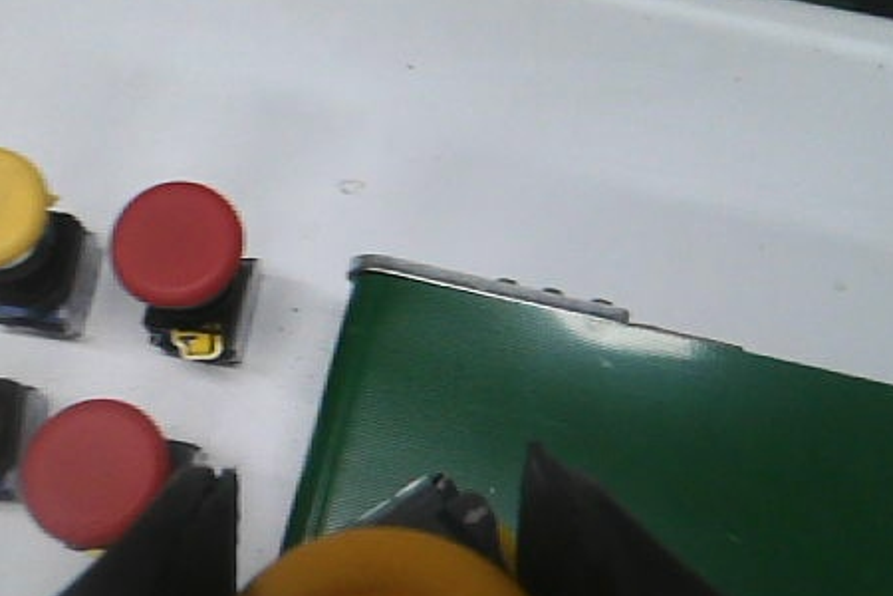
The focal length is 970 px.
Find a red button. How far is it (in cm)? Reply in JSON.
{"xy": [175, 235], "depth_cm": 27.6}
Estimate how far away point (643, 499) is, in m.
0.260
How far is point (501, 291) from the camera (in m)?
0.275
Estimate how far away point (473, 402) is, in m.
0.267
